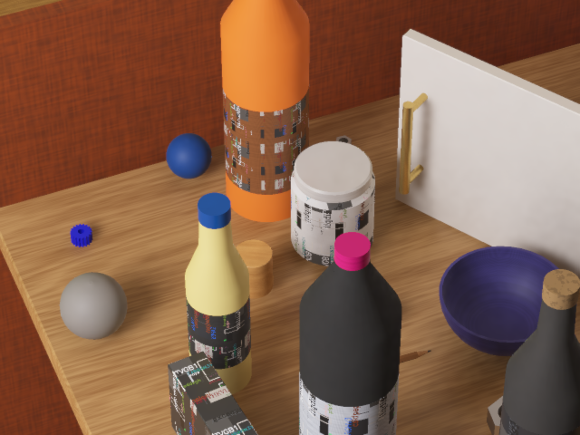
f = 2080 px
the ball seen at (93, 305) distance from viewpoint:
2.0 m
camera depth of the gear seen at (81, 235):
2.2 m
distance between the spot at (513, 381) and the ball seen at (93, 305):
0.5 m
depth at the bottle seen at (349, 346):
1.7 m
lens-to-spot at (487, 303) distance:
2.1 m
